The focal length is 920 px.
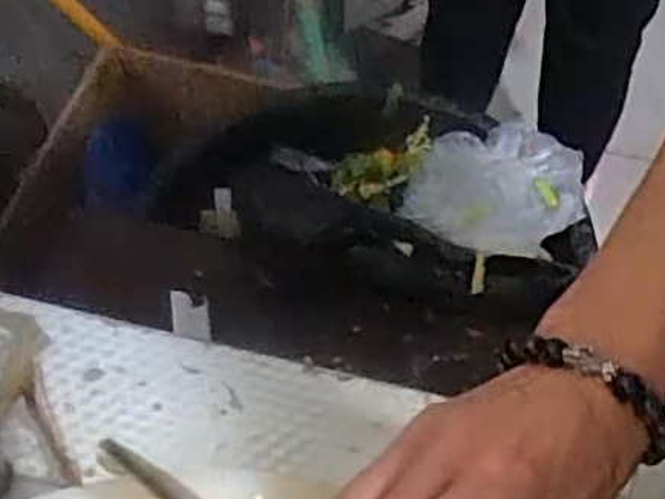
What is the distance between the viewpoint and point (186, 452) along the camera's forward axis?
527 mm

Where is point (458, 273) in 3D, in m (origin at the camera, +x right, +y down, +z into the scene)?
(0.108, 0.020, 0.780)

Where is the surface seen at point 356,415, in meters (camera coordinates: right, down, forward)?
(0.014, 0.098, 0.540)

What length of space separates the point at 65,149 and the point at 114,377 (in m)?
0.514

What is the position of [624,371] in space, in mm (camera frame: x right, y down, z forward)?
(111, 46, 345)

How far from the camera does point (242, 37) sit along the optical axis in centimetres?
177.4

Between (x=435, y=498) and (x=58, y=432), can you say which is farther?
(x=58, y=432)

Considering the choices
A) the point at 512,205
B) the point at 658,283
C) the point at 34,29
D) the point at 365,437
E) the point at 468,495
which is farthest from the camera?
the point at 34,29

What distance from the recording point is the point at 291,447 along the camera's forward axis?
53.0cm

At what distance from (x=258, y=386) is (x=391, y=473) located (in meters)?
0.224

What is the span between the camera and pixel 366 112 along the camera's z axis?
982 millimetres

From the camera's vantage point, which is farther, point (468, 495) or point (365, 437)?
point (365, 437)

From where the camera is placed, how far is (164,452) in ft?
1.727

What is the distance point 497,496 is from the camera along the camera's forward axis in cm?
30.7

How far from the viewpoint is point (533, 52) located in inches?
62.99

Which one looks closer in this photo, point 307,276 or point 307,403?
point 307,403

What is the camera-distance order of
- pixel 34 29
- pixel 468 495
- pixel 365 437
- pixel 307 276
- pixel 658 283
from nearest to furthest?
pixel 468 495 → pixel 658 283 → pixel 365 437 → pixel 307 276 → pixel 34 29

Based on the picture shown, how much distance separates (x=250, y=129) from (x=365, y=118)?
124 millimetres

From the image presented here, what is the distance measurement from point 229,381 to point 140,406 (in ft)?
0.177

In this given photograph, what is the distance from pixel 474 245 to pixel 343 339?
0.486 feet

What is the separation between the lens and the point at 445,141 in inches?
34.59

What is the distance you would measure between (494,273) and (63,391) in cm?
38.4

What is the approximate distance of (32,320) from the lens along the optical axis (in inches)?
22.66
